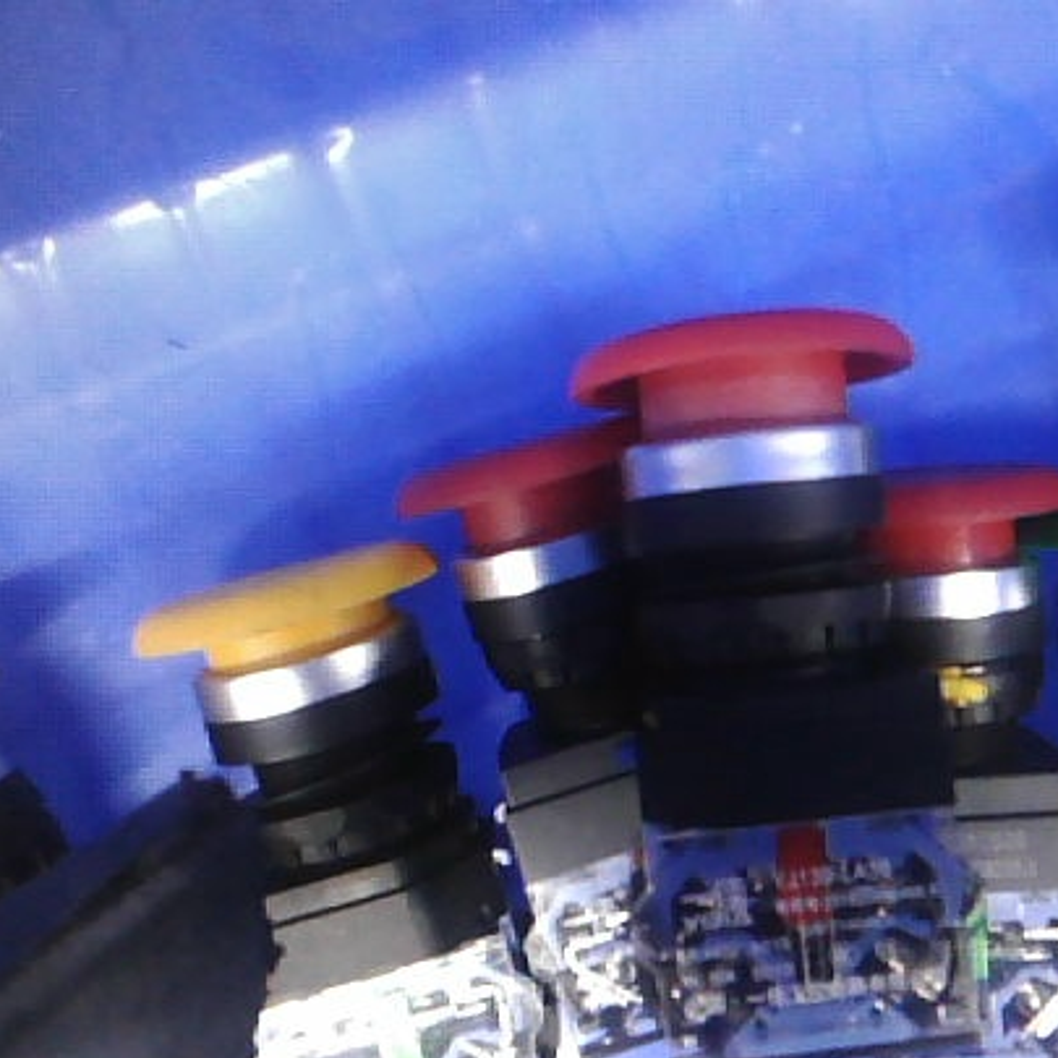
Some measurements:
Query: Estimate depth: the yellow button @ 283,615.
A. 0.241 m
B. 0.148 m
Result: B. 0.148 m
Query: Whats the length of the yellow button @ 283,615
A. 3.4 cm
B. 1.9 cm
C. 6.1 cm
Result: A. 3.4 cm
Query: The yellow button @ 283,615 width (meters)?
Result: 0.011 m
